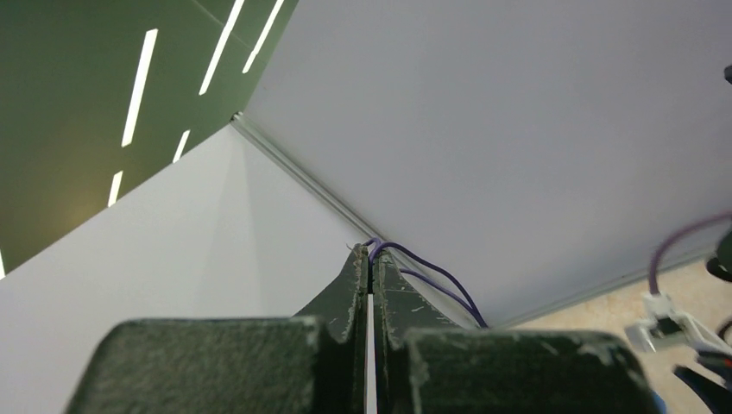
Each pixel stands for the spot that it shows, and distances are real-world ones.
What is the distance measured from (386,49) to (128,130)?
7.728 feet

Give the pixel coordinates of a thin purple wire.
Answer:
[431,266]

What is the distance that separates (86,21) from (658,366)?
8.664ft

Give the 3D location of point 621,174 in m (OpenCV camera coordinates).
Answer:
(0.500, -0.065, 0.740)

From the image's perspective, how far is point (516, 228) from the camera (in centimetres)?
90.6

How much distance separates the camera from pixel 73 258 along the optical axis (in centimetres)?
62.3

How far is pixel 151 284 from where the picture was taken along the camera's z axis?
0.682 m

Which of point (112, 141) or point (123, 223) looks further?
point (112, 141)

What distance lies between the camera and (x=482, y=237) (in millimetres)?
958

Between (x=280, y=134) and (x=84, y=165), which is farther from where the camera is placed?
(x=84, y=165)

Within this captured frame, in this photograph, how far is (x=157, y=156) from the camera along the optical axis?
9.133ft

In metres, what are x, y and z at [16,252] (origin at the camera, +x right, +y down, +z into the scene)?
(-2.227, 0.284, 2.313)

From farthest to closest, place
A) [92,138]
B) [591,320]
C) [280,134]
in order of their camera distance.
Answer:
[92,138] > [280,134] > [591,320]

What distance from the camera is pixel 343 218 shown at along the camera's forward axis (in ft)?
3.539

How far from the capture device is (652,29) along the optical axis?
589 mm

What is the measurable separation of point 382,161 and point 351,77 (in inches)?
8.51

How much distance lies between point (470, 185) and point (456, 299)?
1.338 feet

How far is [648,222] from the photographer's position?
777 millimetres
